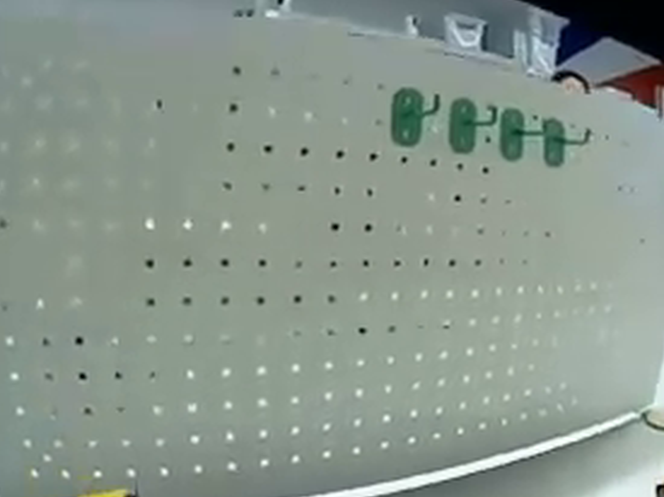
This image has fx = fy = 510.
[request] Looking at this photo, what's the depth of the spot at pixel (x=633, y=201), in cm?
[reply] 48 cm
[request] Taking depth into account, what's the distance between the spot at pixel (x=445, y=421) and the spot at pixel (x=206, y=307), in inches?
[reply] 9 in
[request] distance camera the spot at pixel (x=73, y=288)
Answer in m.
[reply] 0.31 m
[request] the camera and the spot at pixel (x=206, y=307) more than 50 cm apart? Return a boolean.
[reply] false
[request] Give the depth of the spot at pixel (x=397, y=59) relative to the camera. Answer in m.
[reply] 0.36 m
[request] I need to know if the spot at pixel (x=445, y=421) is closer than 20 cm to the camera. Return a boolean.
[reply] false
